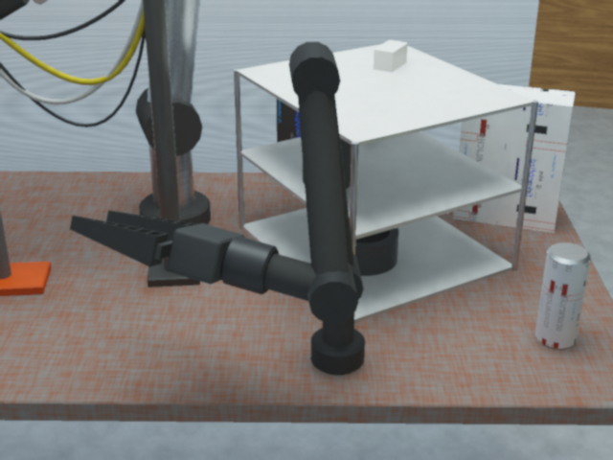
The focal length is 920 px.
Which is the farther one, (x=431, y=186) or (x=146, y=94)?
(x=146, y=94)

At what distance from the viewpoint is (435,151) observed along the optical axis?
4.666 feet

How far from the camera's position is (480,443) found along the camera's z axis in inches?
85.57

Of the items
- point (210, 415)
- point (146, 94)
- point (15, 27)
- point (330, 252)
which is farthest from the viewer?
point (15, 27)

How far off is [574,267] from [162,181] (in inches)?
22.00

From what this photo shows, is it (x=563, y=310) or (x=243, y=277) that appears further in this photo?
(x=563, y=310)

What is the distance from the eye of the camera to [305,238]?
1.446 meters

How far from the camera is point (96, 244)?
1.438 metres

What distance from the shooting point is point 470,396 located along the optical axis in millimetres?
1107

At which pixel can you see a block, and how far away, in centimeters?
[390,56], 134.4 centimeters

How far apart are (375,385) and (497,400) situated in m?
0.147

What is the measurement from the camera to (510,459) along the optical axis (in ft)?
6.969

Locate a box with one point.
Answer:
(507, 158)

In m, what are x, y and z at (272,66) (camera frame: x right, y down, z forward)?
(-0.051, -0.246, 1.378)

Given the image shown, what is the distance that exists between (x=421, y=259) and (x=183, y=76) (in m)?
0.452

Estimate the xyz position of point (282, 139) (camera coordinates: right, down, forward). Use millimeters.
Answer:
(-43, -159, 1605)

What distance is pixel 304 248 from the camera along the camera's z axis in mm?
1416

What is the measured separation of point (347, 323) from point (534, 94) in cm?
53.3

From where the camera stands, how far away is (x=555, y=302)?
1159mm
